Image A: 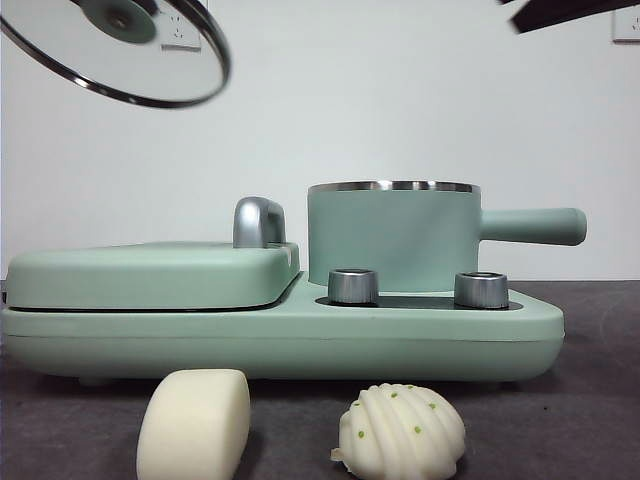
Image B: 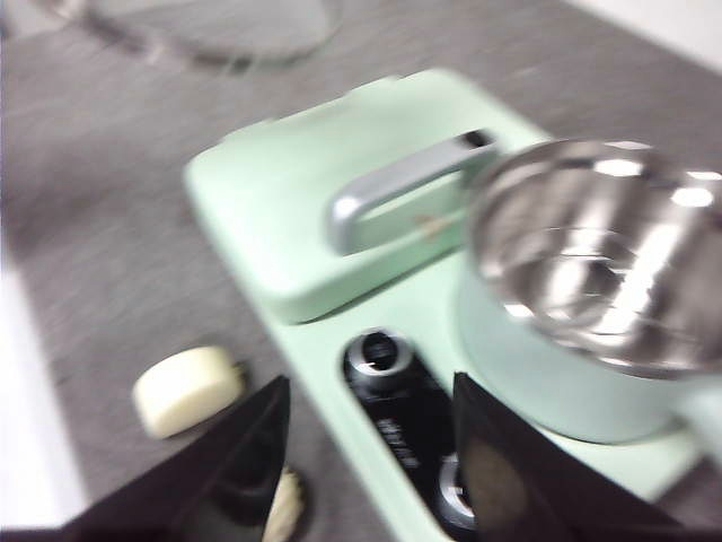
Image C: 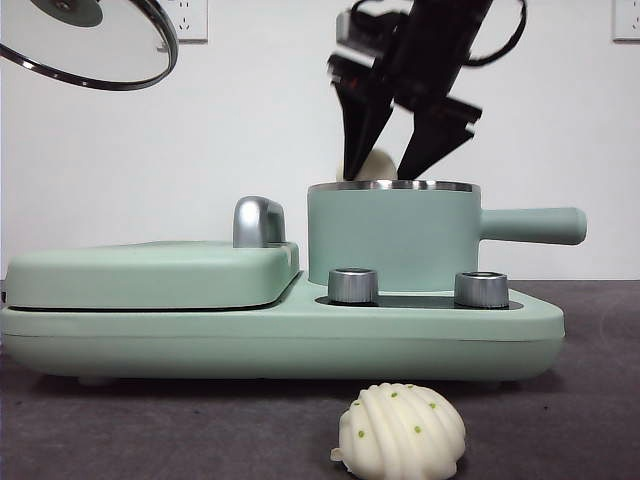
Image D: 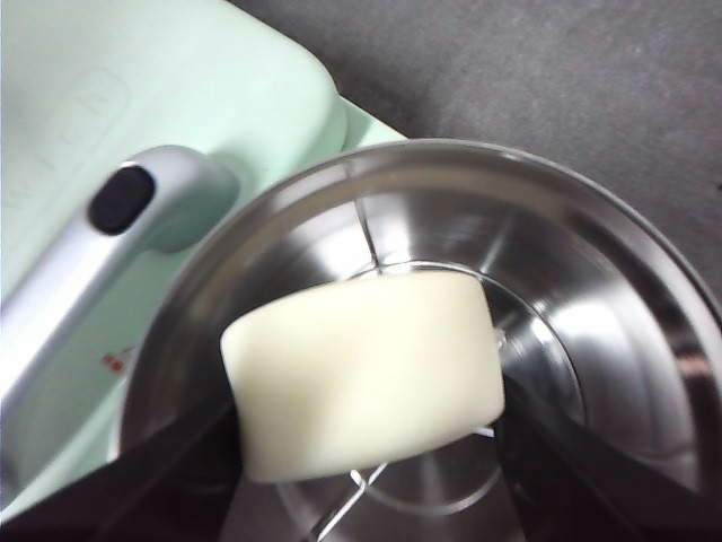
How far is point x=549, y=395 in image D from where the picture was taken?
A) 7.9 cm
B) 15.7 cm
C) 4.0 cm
B
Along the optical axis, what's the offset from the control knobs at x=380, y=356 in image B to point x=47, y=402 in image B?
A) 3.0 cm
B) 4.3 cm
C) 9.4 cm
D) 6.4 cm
D
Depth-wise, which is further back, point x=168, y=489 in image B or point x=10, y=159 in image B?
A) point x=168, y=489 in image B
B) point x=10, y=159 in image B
B
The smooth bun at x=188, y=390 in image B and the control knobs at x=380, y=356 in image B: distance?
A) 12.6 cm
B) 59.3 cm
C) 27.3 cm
A
